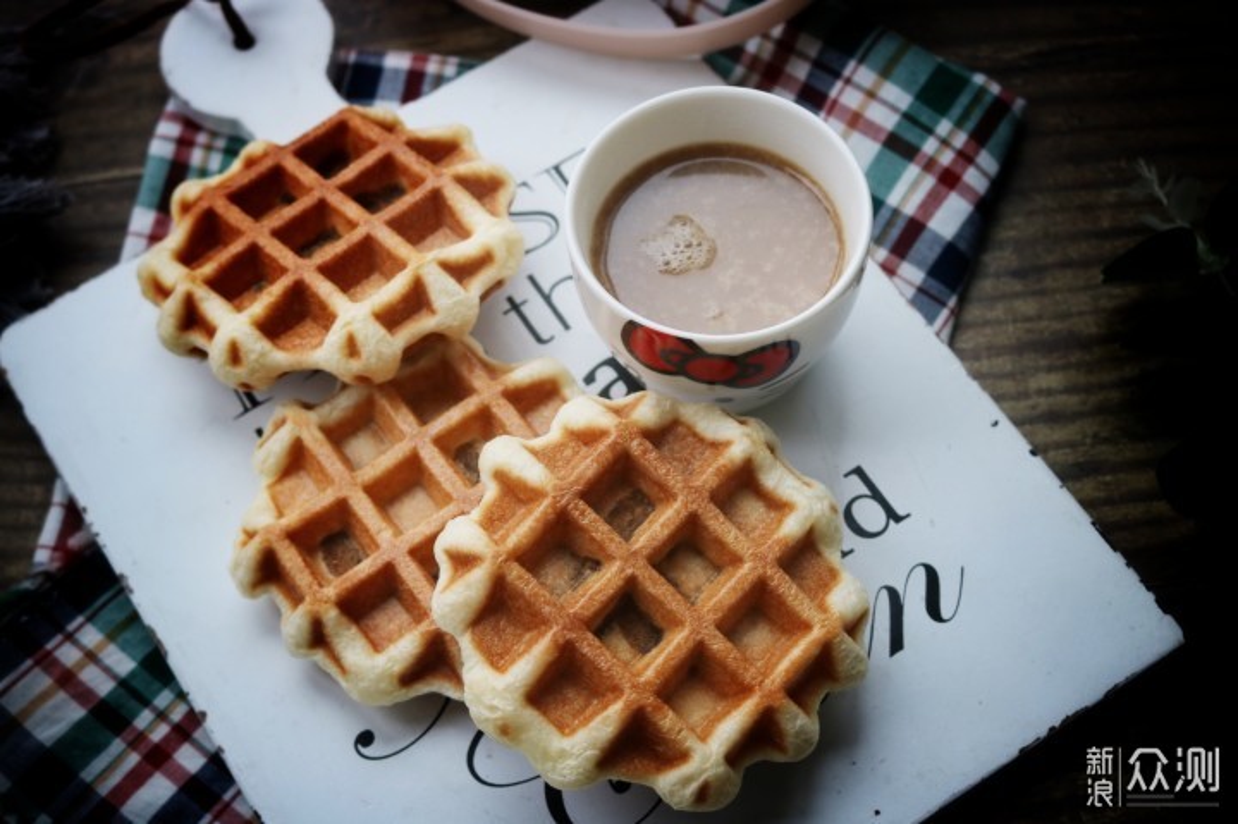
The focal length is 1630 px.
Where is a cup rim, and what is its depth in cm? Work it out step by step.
Pixel: (753, 334)
Edge pixels: (568, 196), (870, 241)
Size in pixels = sqrt((870 - 568)^2 + (241 - 196)^2) = 305 px
True size: about 7.4 cm
Distance from the camera = focal length * true size / size in pixels = 1630 * 7.4 / 305 = 39.5 cm
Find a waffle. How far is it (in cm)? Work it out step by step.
Pixel: (649, 599)
Edge pixels: (453, 520), (855, 682)
Size in pixels = sqrt((855 - 453)^2 + (682 - 520)^2) = 433 px
True size: about 10.6 cm
Distance from the camera = focal length * true size / size in pixels = 1630 * 10.6 / 433 = 39.9 cm
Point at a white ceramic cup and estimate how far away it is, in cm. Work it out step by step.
Pixel: (697, 351)
Edge pixels: (717, 86), (717, 403)
Size in pixels = 403 - 86 = 317 px
True size: about 8.0 cm
Distance from the camera = focal length * true size / size in pixels = 1630 * 8.0 / 317 = 41.1 cm
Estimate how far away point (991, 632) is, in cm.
42.4
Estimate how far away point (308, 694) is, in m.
0.425
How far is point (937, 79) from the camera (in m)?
0.484
